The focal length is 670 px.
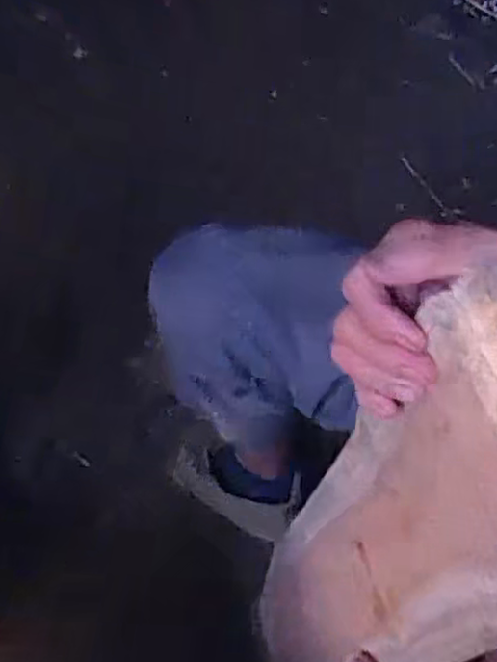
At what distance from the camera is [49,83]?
1.59 metres

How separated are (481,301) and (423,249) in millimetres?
40

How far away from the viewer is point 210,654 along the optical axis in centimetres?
105.5

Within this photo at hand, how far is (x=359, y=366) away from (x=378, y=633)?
0.21m

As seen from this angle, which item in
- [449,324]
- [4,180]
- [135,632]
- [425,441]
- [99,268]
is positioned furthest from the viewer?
[99,268]

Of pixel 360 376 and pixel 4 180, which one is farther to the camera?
pixel 4 180

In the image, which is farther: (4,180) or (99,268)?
(99,268)

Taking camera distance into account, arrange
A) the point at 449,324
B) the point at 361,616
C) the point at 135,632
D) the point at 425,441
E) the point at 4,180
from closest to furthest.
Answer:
the point at 449,324 < the point at 425,441 < the point at 361,616 < the point at 135,632 < the point at 4,180

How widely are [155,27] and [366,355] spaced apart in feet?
4.63

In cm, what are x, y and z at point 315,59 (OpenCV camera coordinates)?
(15.5, -63.0, 144.8)

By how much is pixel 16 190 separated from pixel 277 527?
97.4cm

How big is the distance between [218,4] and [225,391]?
48.15 inches

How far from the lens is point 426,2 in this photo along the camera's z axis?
1389mm

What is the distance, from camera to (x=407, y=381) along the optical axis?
1.068ft

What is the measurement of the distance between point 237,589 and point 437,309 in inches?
33.87

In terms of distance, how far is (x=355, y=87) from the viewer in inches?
55.93

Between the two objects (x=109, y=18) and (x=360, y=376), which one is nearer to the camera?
(x=360, y=376)

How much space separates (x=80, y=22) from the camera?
4.891 feet

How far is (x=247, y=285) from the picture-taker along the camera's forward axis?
480 mm

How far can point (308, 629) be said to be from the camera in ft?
2.01

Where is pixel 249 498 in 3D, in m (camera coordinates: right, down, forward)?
(0.009, 0.180, 0.808)

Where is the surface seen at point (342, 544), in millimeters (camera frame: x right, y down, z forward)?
(71, 145, 499)

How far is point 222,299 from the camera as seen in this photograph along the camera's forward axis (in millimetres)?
486
